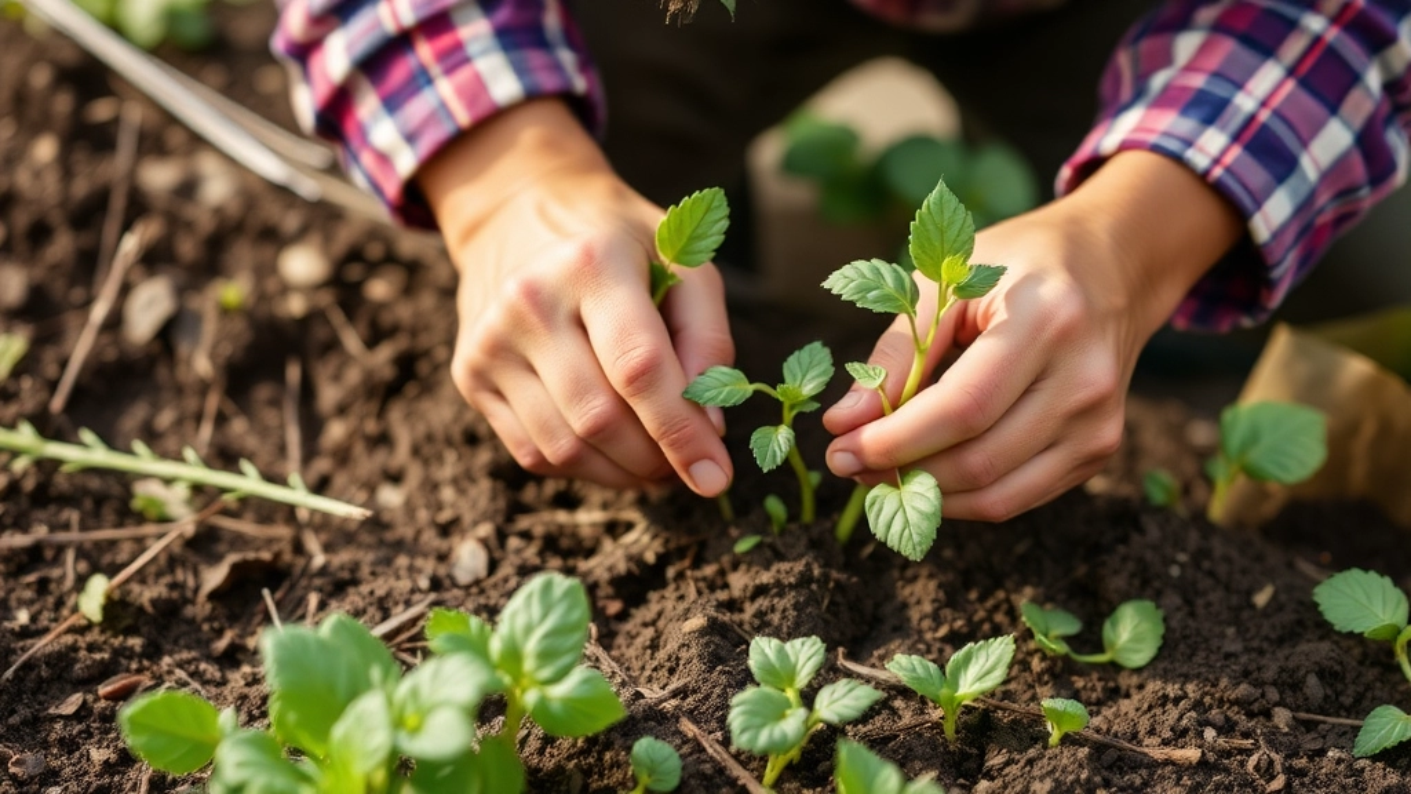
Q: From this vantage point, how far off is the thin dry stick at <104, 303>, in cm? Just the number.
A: 76.9
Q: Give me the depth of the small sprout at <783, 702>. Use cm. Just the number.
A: 52.2
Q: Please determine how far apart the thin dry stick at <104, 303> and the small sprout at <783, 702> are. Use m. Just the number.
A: 0.395
